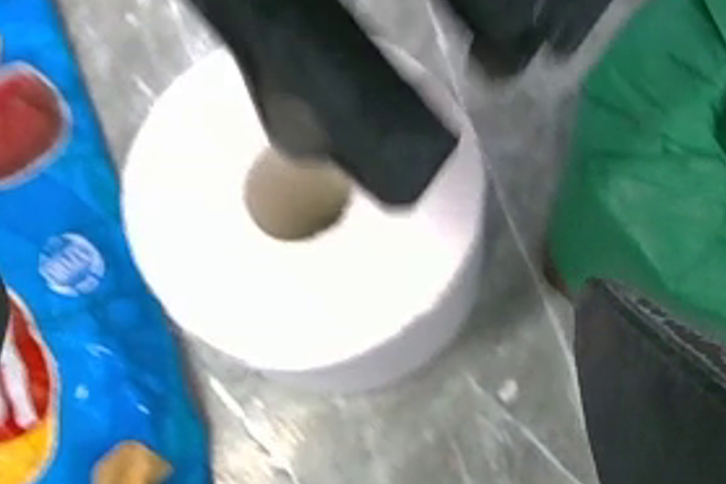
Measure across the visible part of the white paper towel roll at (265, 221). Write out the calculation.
Real size ≈ 11.0 cm
Opposite edges: (125, 220), (481, 225)
Apparent size = √((481 - 125)² + (225 - 220)²) = 356 px
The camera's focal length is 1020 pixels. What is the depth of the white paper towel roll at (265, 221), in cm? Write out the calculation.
Distance = focal length · real size / apparent size = 1020 · 11.0 / 356 = 31.5 cm
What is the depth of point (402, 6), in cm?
43.7
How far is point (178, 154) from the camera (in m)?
0.322
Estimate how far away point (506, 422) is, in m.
0.384
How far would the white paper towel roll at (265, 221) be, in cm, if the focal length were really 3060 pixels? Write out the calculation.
Distance = focal length · real size / apparent size = 3060 · 11.0 / 356 = 94.6 cm
